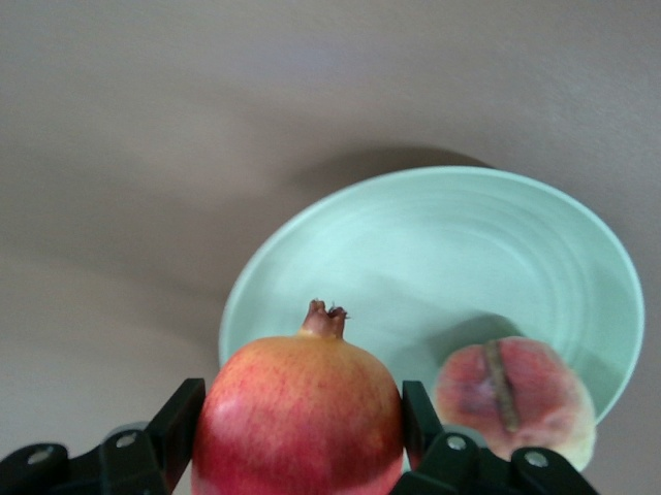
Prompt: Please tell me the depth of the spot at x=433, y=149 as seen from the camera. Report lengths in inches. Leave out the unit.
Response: 8

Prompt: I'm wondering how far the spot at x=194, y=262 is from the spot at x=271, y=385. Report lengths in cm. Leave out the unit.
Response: 13

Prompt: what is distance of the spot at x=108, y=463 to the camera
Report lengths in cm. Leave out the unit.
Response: 10

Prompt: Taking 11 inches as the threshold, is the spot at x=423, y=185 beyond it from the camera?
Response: nope

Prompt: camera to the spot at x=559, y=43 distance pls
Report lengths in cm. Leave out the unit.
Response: 18

